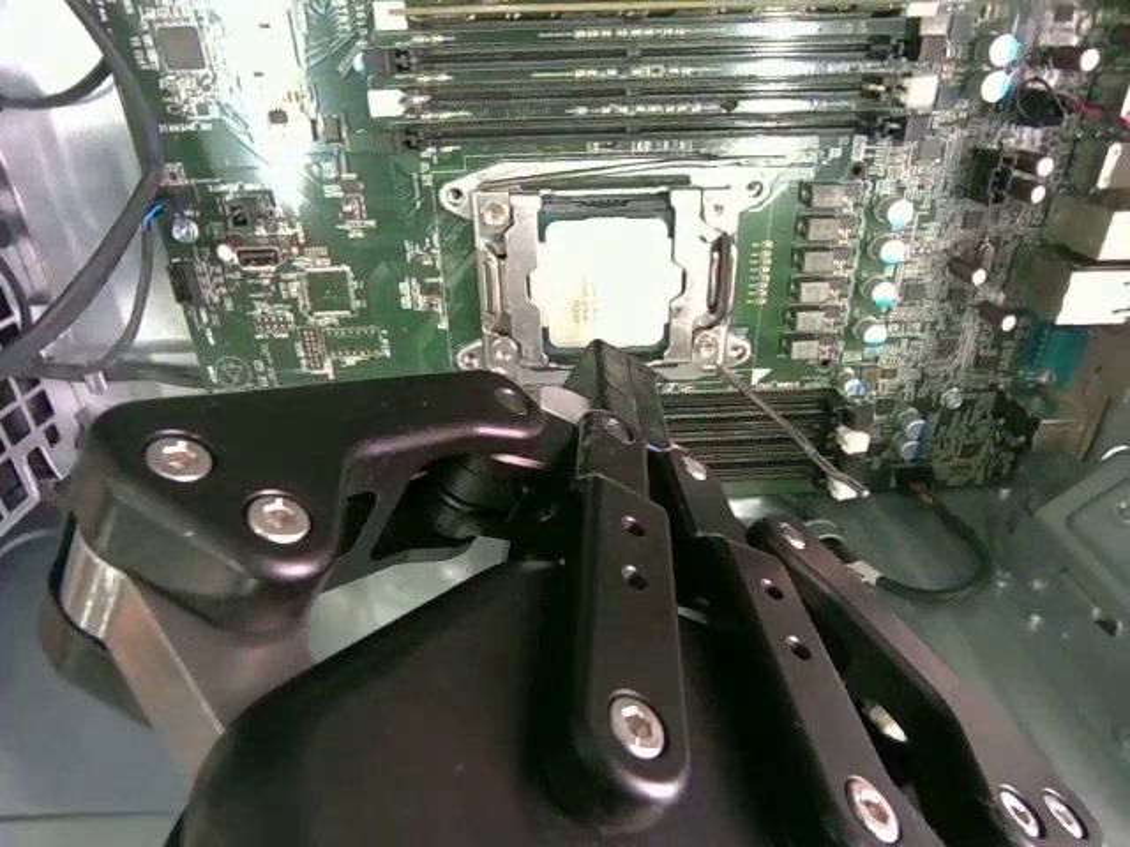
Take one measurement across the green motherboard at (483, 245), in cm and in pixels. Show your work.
Actual size ≈ 29.0 cm
Endpoints: (166, 245), (1046, 245)
Size in pixels = 1046 - 166 = 880 px
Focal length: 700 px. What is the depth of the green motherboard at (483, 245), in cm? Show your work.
Depth = focal length · actual size / size in pixels = 700 · 29.0 / 880 = 23.1 cm
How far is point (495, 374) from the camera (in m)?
0.116
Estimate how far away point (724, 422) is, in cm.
26.1
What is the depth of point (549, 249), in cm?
22.2
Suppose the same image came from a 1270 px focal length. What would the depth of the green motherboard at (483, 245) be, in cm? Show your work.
Depth = focal length · actual size / size in pixels = 1270 · 29.0 / 880 = 41.9 cm
